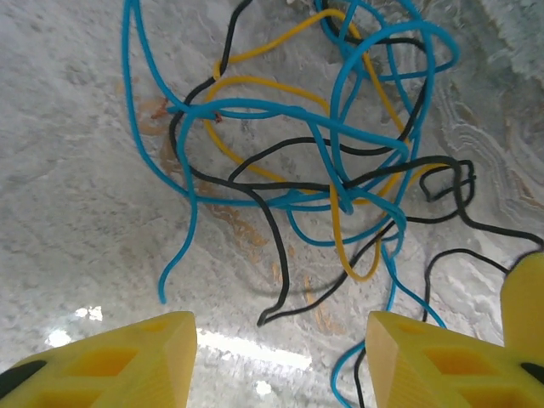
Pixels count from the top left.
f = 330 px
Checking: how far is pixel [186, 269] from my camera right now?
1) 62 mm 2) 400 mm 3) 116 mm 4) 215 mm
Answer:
3
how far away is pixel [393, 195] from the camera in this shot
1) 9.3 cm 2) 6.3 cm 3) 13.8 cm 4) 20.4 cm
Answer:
3
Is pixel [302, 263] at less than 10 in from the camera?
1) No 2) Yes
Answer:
2
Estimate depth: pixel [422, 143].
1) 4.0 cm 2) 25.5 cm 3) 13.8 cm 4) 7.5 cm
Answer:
3
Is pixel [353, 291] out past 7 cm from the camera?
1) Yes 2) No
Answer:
1
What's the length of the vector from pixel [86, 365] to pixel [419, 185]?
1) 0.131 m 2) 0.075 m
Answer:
1
